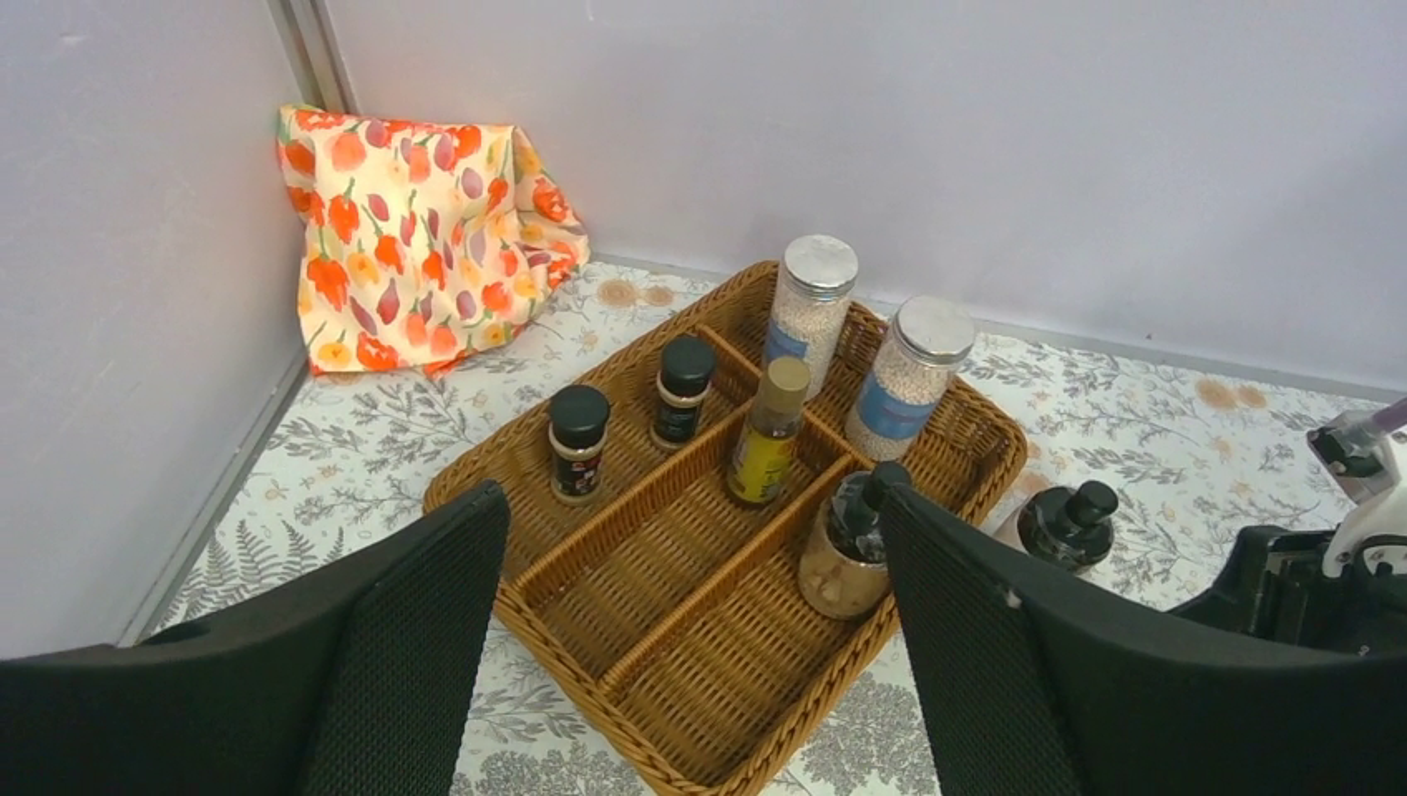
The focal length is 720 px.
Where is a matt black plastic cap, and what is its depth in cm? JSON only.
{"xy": [578, 407], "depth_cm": 48.4}
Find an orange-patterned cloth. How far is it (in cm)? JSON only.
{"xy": [447, 239], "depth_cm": 60.0}
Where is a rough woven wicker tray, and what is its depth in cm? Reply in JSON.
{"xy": [715, 672], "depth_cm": 49.2}
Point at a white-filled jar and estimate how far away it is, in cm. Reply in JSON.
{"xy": [818, 269], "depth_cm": 52.8}
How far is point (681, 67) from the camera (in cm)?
58.0
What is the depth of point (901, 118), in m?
0.592
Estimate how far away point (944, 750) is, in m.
0.113
